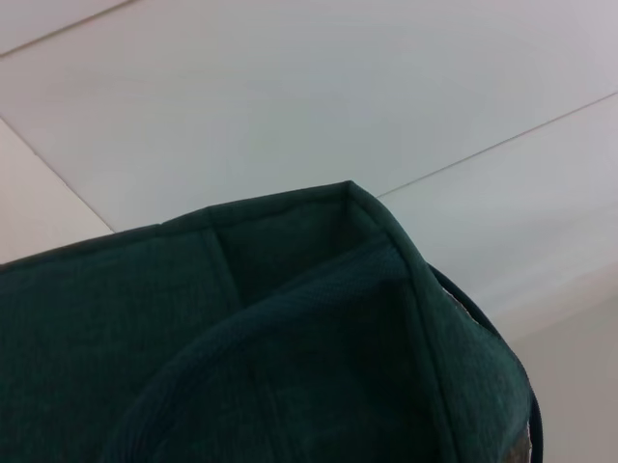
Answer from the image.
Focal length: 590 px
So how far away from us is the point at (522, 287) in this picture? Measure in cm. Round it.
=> 125 cm
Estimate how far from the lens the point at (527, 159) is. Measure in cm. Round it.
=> 77 cm
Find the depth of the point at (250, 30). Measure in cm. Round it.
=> 44 cm
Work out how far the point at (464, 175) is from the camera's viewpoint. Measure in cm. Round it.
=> 75 cm
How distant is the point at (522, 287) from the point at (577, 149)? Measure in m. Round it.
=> 0.52 m
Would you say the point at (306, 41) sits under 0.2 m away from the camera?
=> No
